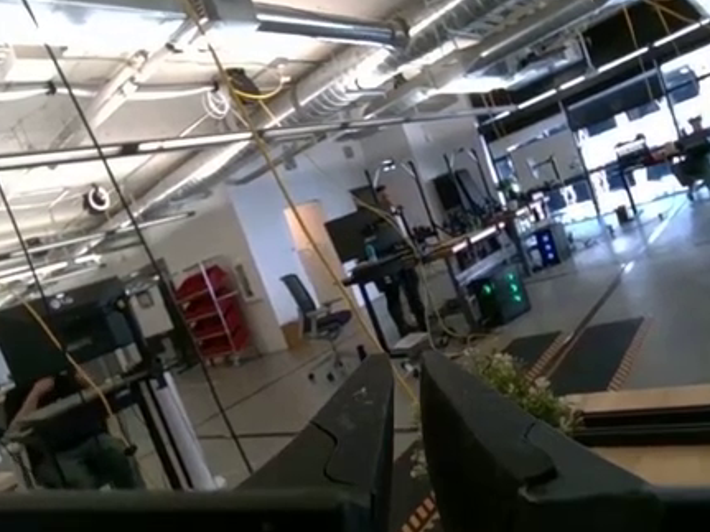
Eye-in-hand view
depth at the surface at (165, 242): 20.4 ft
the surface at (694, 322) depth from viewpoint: 10.7 ft
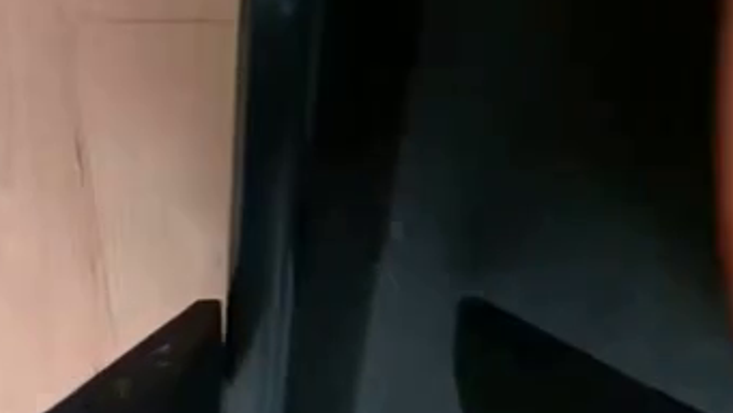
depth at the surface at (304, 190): 0.3 ft
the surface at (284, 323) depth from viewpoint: 0.4 ft
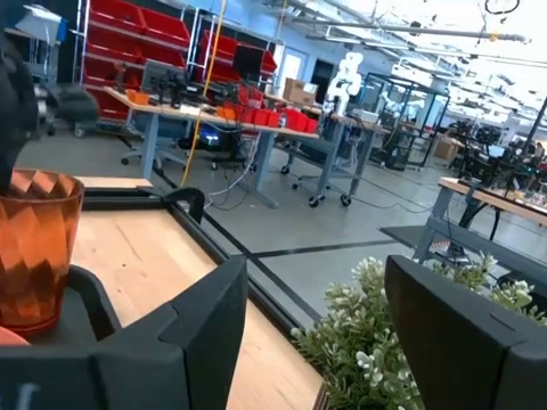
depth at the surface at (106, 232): 2.0 ft
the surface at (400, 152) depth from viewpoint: 16.1 ft
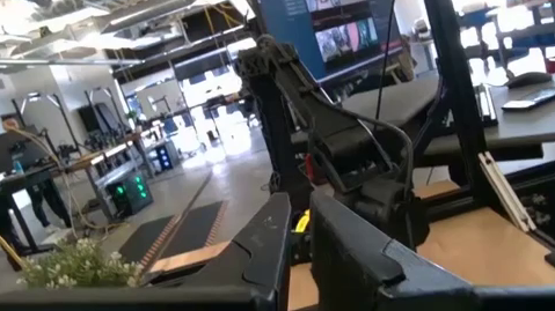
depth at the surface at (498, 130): 2.9 ft
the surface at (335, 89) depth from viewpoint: 4.0 ft
